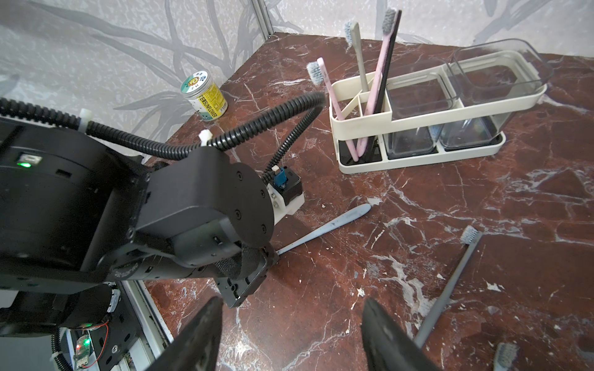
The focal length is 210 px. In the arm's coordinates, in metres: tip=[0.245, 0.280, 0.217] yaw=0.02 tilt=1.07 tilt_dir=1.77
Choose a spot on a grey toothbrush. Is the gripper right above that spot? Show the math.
Grey toothbrush: pixel (471, 235)
Where the gripper would land: (341, 323)
Error right in the image ≈ 0.170 m
Error up in the image ≈ 0.089 m
Image right, in the arm's axes = (cos(yaw), sin(yaw)) = (cos(0.02), sin(0.02)) = (1.000, 0.020)
Image up, in the arm's axes = (-sin(yaw), cos(yaw)) = (-0.020, 1.000)
Move = error right * image right + error up * image up = 0.170 * (1.000, 0.020) + 0.089 * (-0.020, 1.000) = (0.168, 0.092) m
New position = tip + move = (0.245, 0.280) + (0.168, 0.092) = (0.413, 0.372) m
Length of the move = sqrt(0.168^2 + 0.092^2) = 0.192 m
Lined up (within 0.02 m)? 0.192 >= 0.02, so no
